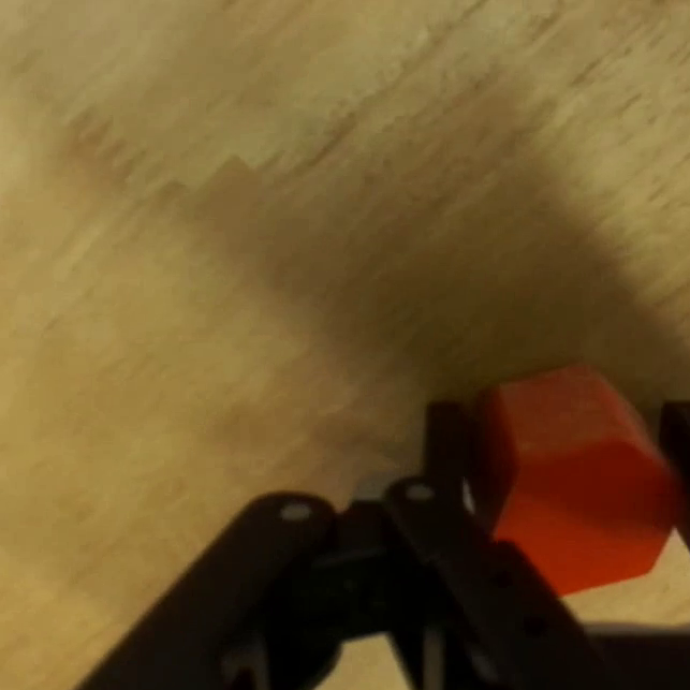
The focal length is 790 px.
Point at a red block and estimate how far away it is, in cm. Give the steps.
Position in the image: (580, 498)
Endpoints: (545, 372), (602, 586)
Size in pixels = √((602 - 545)² + (586 - 372)²) = 221 px
Actual size ≈ 4.3 cm
Depth = focal length · actual size / size in pixels = 790 · 4.3 / 221 = 15.4 cm
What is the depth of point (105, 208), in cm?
13.7
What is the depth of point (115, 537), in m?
0.174
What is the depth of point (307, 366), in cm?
15.7
